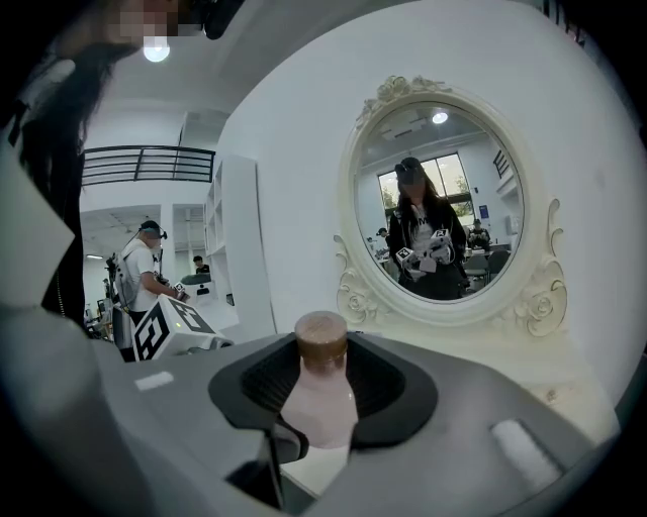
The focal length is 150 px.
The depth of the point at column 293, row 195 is 72.5 cm.
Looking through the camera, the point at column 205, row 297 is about 169.5 cm away.
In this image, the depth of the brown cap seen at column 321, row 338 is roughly 9.3 cm.
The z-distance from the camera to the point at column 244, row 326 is 87.3 cm.
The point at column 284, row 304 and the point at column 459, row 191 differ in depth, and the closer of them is the point at column 459, row 191.
